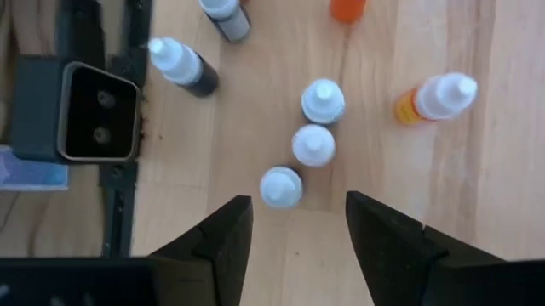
(1) Going 3 cm along the direction the fingers point: short of the orange bottle located at <343, 15> still? (Y/N)
Solution: Y
(2) How far into the scene is the white cap located at <312, 140>, counting from the camera?
Solution: 10.8 cm, roughly.
(3) What's the horizontal offset of the small white-capped bottle located at <322, 99> from the tool tip in this view?
Solution: Maybe 0.8 cm to the right.
